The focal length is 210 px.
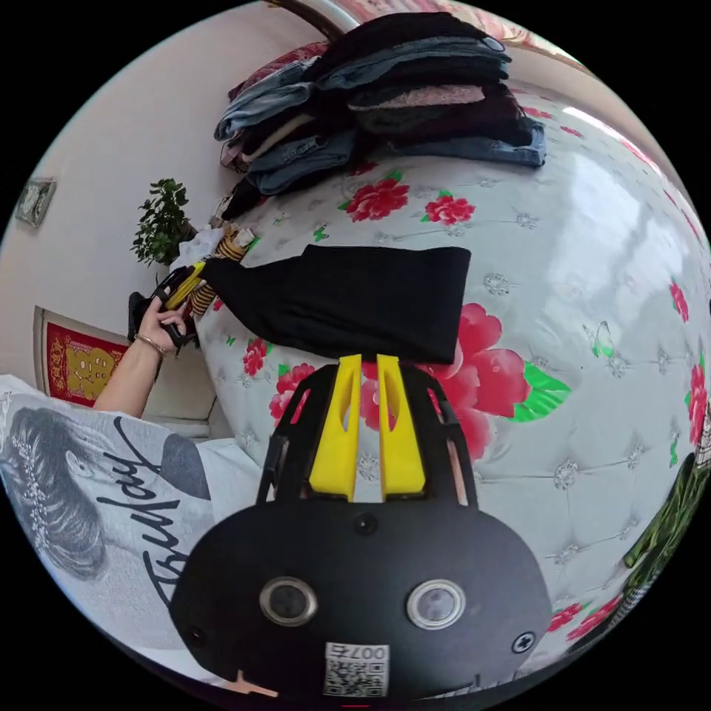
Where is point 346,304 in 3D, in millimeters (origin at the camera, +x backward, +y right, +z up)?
(-333, -17, 97)

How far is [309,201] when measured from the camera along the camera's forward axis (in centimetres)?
50.3

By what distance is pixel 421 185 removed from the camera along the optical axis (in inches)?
13.02

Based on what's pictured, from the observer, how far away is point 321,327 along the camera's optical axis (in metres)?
0.35

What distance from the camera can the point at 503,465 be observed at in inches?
7.48

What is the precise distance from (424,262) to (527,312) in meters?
0.17

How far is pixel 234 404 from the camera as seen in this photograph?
0.45m

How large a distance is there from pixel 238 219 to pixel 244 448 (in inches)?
41.19

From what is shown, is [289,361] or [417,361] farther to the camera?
[289,361]

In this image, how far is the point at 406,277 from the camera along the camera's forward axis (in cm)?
29.9

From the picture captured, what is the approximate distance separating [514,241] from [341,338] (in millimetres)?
314

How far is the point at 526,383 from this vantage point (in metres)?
0.20

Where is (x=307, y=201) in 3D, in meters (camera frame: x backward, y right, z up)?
(-0.510, -0.149, 0.490)

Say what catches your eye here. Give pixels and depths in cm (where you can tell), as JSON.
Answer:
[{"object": "floral bed", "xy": [592, 244]}, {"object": "black pants", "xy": [346, 299], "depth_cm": 33.5}]

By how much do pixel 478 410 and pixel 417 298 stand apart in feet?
0.56

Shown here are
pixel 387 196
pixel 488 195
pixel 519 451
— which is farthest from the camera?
pixel 387 196

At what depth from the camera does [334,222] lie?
421 mm

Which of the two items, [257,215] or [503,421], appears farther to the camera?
[257,215]
